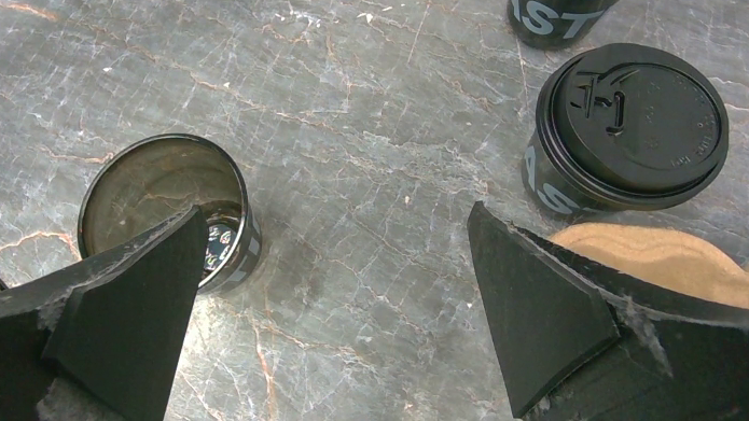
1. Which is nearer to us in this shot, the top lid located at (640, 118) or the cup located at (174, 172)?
The top lid.
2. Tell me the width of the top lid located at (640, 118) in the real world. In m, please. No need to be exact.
0.08 m.
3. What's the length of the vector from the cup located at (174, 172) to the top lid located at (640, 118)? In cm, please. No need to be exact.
25 cm.
